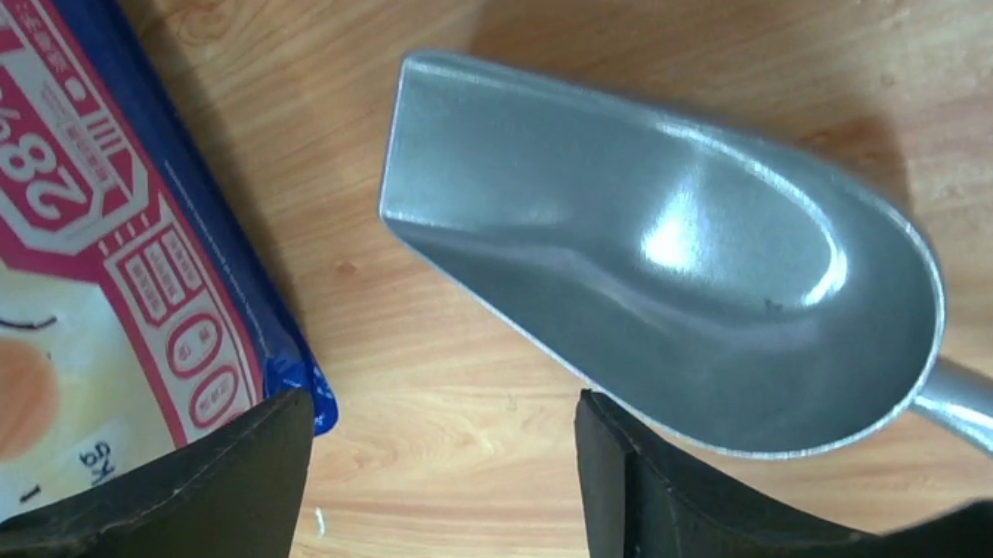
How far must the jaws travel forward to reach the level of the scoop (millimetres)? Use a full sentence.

The axial distance from the jaws to the scoop is 47 mm.

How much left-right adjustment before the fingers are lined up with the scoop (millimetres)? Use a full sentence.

To line the gripper up with the scoop, it needs to move 70 mm to the right.

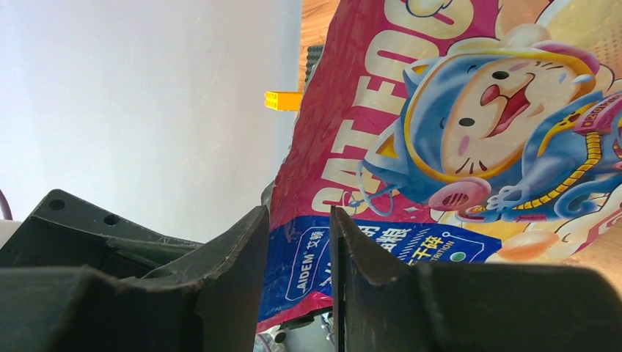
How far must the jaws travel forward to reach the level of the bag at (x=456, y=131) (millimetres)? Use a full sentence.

The axial distance from the jaws to the bag at (x=456, y=131) is 37 mm.

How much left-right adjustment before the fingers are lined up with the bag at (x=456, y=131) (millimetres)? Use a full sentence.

To line the gripper up with the bag at (x=456, y=131), it needs to move 82 mm to the right.

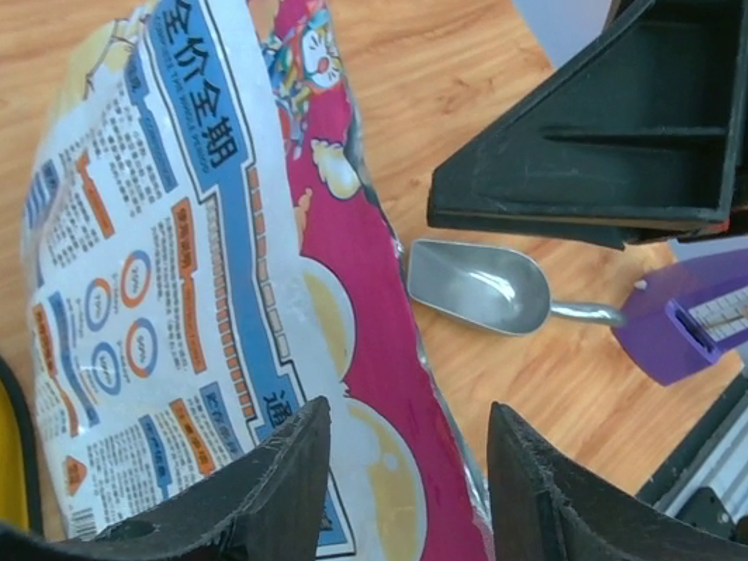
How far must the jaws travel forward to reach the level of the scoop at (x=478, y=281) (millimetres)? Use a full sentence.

The axial distance from the jaws to the scoop at (x=478, y=281) is 320 mm.

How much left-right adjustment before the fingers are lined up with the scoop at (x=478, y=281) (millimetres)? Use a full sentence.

To line the gripper up with the scoop at (x=478, y=281), it needs to move 61 mm to the right.

